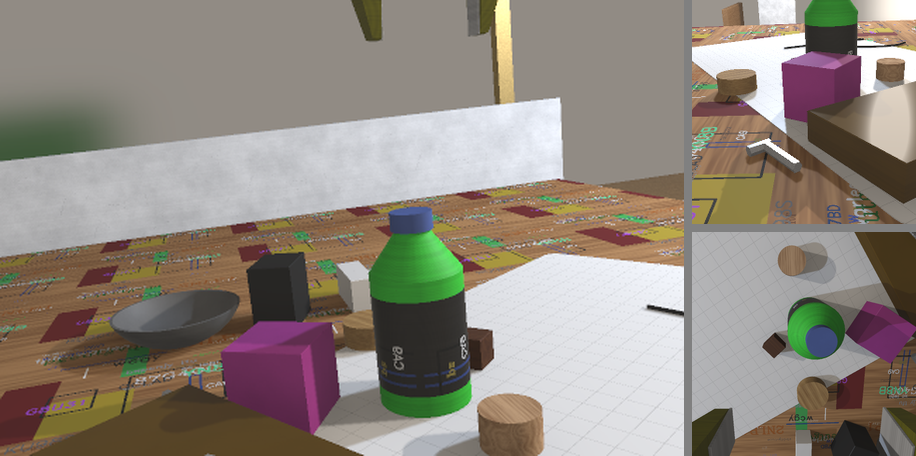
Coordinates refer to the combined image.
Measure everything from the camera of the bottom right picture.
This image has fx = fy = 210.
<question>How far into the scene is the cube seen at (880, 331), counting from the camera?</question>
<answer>approximately 11.4 inches</answer>
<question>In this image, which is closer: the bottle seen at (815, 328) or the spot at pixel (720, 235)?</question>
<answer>the bottle seen at (815, 328)</answer>
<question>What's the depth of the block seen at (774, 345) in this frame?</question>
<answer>approximately 12.6 inches</answer>
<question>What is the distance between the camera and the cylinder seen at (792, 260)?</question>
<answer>approximately 11.4 inches</answer>
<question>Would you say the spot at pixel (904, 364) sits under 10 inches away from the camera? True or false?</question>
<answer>false</answer>
